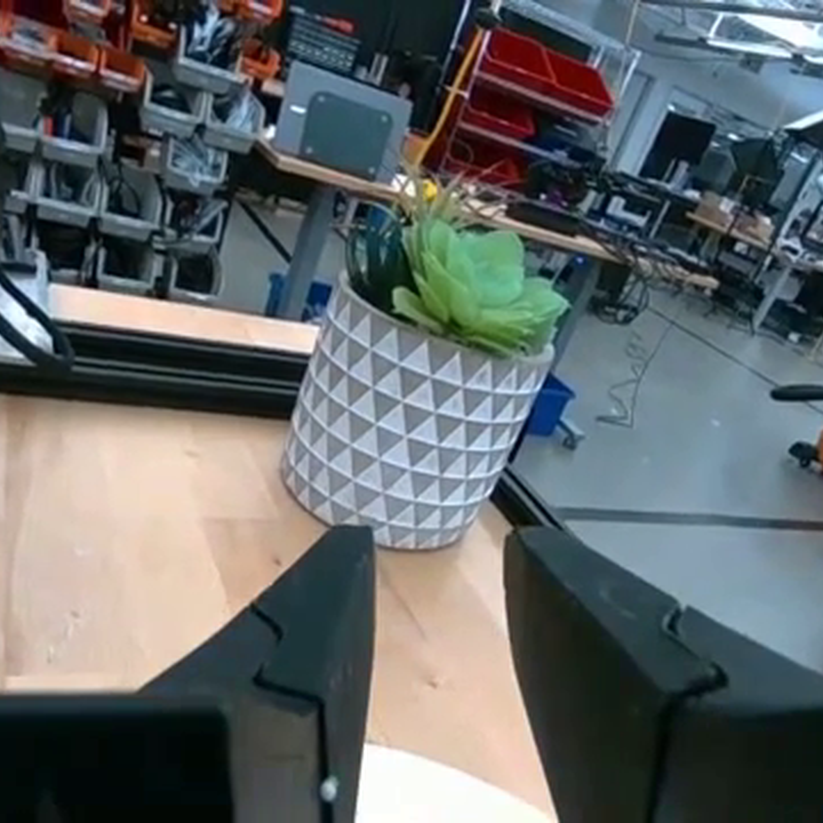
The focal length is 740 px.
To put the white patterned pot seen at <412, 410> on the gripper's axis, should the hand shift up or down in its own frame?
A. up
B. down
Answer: B
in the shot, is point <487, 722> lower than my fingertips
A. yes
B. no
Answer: A
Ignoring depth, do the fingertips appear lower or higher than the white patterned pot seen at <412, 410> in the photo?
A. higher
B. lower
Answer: B
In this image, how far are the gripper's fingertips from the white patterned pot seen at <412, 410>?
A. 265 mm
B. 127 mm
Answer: A
